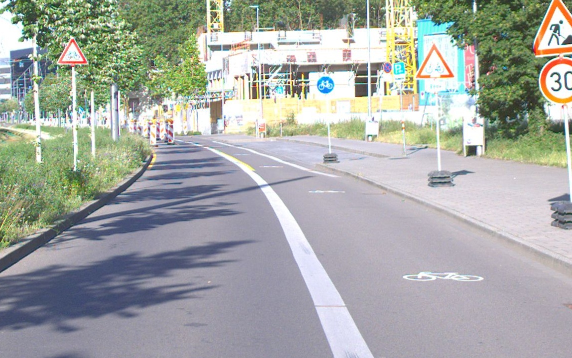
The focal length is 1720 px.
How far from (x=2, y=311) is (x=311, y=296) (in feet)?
9.10

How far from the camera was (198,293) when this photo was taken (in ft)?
49.6

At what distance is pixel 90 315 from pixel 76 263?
4775 mm

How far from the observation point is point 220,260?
19.0 metres

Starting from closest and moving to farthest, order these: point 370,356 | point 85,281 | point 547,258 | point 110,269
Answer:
point 370,356, point 85,281, point 110,269, point 547,258

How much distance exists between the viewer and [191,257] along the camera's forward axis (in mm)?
19218

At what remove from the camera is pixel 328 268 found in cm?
1789

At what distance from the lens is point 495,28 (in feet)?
170

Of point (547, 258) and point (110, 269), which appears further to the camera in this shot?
point (547, 258)

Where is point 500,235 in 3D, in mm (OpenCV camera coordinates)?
(2784, 723, 22402)

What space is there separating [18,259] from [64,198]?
7.41 meters

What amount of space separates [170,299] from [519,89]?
38.2 metres

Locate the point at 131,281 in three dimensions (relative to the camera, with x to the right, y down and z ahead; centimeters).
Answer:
(-147, 97, 1634)

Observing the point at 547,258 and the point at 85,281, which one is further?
the point at 547,258

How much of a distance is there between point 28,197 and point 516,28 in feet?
99.8

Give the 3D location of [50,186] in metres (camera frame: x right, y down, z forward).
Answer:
(-3.50, 0.11, 25.50)

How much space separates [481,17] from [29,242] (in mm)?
35210

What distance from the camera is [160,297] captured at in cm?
1488

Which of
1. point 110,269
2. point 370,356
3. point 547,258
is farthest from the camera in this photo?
point 547,258

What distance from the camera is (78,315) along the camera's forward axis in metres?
13.4

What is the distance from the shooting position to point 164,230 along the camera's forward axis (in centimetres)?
2367

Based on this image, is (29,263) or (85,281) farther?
(29,263)

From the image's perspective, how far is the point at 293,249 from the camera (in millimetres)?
20438
